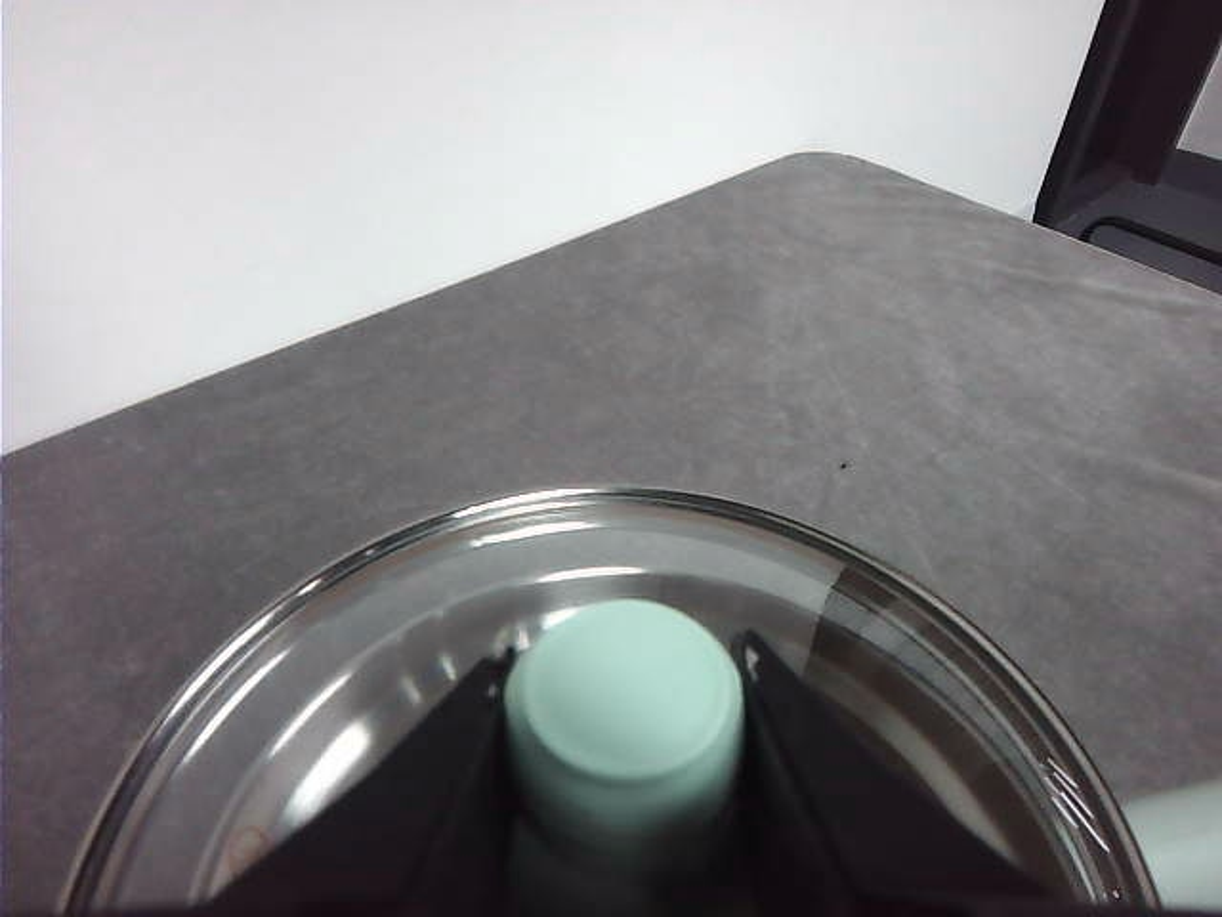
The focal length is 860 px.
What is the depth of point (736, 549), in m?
0.174
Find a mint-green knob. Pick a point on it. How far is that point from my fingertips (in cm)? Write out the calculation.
Where the fingertips would meet: pixel (632, 667), depth ≈ 12.3 cm
Mint-green knob: pixel (625, 696), depth ≈ 9.7 cm
Forward = object depth − fingertip depth = 9.7 − 12.3 = -2.6 cm
Right of the fingertips ≈ -0.1 cm
Down from the fingertips ≈ -0.3 cm
Straight-line distance = √(forward² + right² + down²) = √((-2.6)² + (-0.1)² + (-0.3)²) = 2.6 cm
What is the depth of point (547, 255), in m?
0.633
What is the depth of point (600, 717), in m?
0.095
